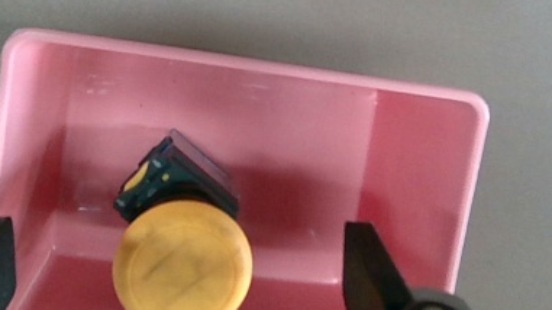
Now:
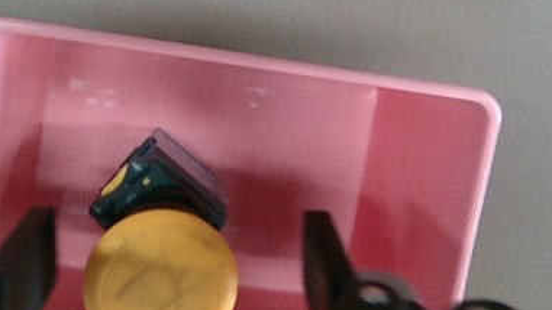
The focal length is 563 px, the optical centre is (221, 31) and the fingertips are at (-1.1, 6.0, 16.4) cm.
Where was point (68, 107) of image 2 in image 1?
[89, 110]
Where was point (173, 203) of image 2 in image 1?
[192, 196]
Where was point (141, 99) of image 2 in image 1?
[157, 101]
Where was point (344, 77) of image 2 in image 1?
[346, 80]
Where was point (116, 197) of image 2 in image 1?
[138, 192]
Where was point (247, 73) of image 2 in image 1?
[256, 77]
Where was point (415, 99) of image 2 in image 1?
[411, 100]
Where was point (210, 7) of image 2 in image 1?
[221, 16]
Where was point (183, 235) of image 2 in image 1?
[203, 223]
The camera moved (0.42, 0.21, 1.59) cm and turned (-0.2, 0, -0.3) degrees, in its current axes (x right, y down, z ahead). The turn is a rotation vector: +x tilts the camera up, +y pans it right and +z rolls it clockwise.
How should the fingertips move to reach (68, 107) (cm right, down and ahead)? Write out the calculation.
Match in image 1: (89, 110)
Lens distortion: small
Corrected for the turn = (89, 110) rotated by (0.2, 0, 0.3) degrees = (89, 107)
Disparity in x = 89 - 68 = 21 px
Pixels from centre = 89 - 221 = -132 px
Depth = (focal length * move right - pixels from centre * move ahead) / disparity = (563 * 0.42 - (-132) * 1.59) / 21 = (236.46 - (-209.88)) / 21 = 446.34 / 21 = 21.3 cm
Right of the camera = (x - centre x) * depth / focal length = (68 - 221) * 21.3 / 563 = -5.8 cm
Down from the camera = (y - centre y) * depth / focal length = (107 - 31) * 21.3 / 563 = 2.9 cm
Offset = (right, down, depth) - fingertips = (-5.8, 2.9, 21.3) - (-1.1, 6.0, 16.4) = (-4.7, -3.1, 4.9) cm
Between the fingers? no
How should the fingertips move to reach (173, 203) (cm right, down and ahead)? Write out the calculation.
Match in image 1: (192, 196)
Lens distortion: small
Corrected for the turn = (192, 196) rotated by (0.2, 0, 0.3) degrees = (191, 194)
Disparity in x = 191 - 173 = 18 px
Pixels from centre = 191 - 221 = -30 px
Depth = (focal length * move right - pixels from centre * move ahead) / disparity = (563 * 0.42 - (-30) * 1.59) / 18 = (236.46 - (-47.7)) / 18 = 284.16 / 18 = 15.8 cm
Right of the camera = (x - centre x) * depth / focal length = (173 - 221) * 15.8 / 563 = -1.3 cm
Down from the camera = (y - centre y) * depth / focal length = (203 - 31) * 15.8 / 563 = 4.8 cm
Offset = (right, down, depth) - fingertips = (-1.3, 4.8, 15.8) - (-1.1, 6.0, 16.4) = (-0.2, -1.2, -0.6) cm
Between the fingers? maybe
